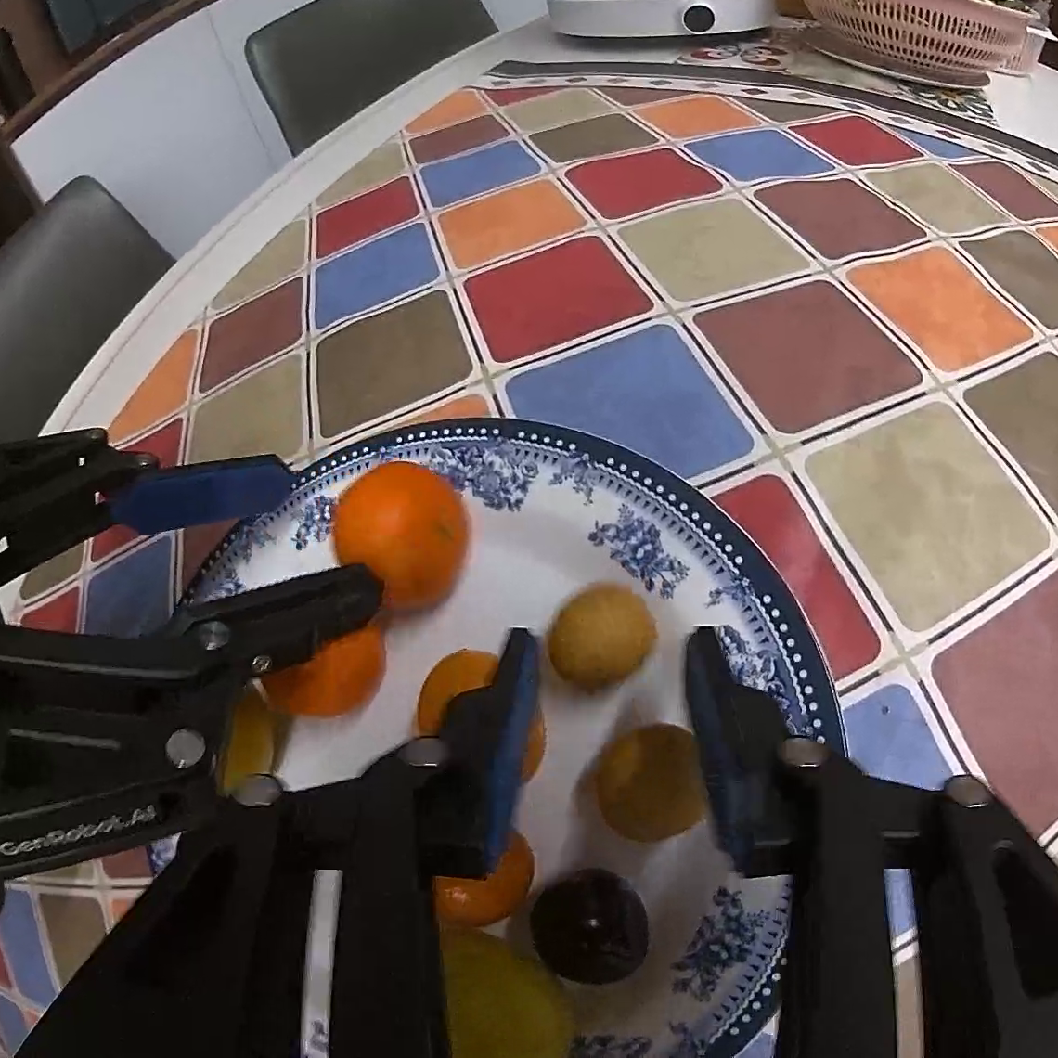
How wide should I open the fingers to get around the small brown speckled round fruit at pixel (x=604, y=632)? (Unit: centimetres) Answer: 2.6 centimetres
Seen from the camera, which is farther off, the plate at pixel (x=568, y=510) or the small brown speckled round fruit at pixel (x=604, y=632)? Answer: The plate
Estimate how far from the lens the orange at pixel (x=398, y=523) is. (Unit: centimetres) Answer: 13.1 centimetres
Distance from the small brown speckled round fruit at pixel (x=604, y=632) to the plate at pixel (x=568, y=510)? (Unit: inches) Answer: 1.7 inches
